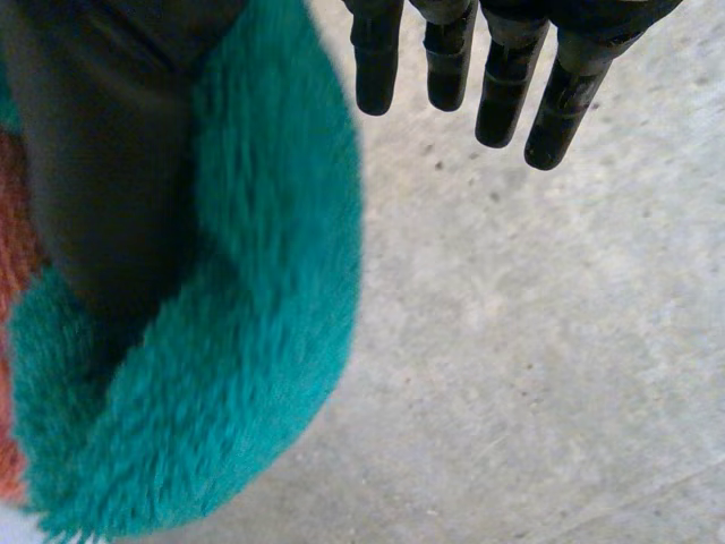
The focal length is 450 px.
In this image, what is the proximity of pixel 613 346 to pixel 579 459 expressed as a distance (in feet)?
0.567

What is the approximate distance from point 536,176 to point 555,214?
2.06 inches

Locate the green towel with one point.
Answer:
(261, 339)

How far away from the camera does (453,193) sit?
1.725 ft

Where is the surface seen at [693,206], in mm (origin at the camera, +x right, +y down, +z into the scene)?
(387, -71, 509)

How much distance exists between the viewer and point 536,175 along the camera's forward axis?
1.681 ft

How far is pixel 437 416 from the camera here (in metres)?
0.610

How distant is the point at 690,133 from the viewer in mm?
488

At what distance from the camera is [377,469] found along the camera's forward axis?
2.106ft

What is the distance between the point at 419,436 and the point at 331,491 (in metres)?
0.162

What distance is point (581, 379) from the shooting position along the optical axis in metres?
0.579

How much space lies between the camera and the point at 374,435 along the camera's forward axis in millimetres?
626

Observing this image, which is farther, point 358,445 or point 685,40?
point 358,445

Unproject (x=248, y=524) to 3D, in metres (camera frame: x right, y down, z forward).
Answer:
(-0.171, 0.398, 0.690)

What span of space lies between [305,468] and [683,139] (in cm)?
63.9

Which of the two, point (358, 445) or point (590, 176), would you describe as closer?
point (590, 176)

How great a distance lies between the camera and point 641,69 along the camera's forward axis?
475 millimetres
